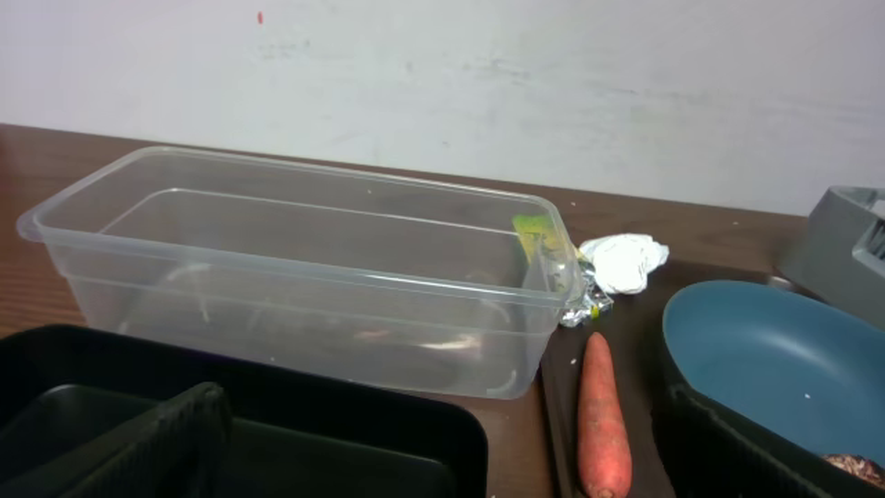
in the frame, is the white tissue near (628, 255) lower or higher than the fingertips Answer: higher
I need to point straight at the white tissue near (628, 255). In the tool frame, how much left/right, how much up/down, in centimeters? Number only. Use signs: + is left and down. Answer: -17.8, 12.6
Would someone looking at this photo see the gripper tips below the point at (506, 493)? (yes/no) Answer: no
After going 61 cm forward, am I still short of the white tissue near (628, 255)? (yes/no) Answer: no
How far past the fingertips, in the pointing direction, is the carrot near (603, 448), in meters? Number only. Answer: 0.104
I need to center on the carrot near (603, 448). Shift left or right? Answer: right
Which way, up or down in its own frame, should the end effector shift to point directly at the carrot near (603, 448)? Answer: down
